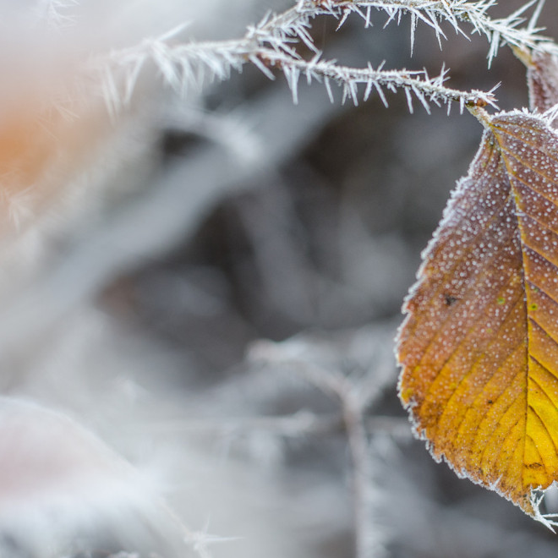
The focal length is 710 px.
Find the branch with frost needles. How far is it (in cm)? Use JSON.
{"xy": [376, 82], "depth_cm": 10.2}
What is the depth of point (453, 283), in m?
0.10
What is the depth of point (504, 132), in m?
0.10
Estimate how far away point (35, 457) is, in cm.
12.9
